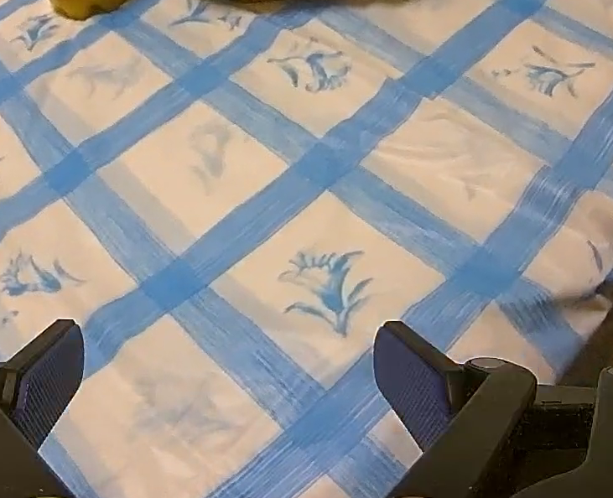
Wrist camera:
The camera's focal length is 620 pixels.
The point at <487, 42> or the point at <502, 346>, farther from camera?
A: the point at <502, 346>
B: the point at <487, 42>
B
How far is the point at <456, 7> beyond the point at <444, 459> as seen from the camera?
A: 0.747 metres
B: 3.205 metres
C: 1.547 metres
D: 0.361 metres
D
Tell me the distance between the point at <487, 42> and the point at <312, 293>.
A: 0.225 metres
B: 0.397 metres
A
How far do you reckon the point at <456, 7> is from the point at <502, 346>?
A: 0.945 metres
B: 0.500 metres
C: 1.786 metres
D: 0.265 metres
D
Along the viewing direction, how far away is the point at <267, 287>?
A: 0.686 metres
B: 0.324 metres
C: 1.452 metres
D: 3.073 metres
B
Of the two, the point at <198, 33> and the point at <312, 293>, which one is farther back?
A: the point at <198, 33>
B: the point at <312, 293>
A
